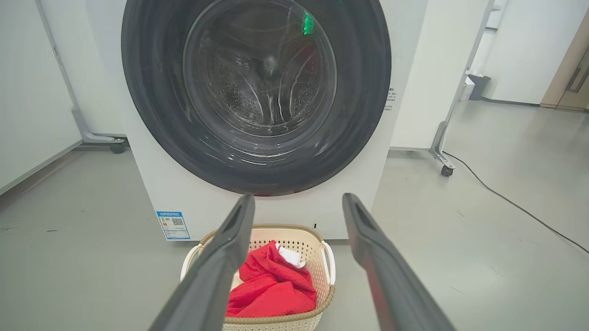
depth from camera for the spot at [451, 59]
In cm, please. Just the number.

104.3

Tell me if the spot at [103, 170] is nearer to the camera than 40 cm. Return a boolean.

false

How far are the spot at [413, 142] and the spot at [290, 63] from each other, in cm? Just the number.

102.1

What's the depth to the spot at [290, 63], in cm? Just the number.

47.6

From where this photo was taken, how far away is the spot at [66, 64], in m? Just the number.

0.827

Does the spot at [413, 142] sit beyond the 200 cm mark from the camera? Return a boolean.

false

